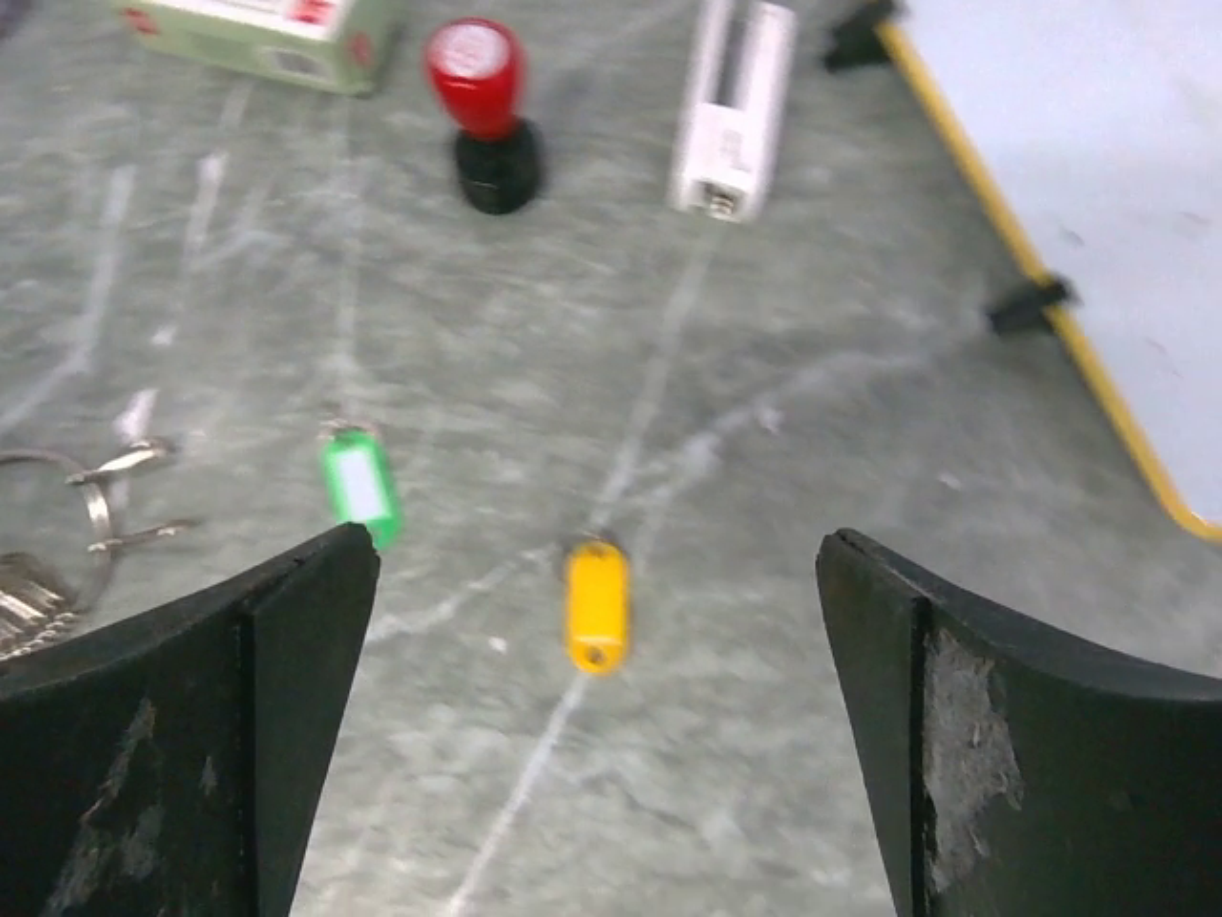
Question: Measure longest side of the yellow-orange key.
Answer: ~5.0 cm

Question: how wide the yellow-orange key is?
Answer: ~2.3 cm

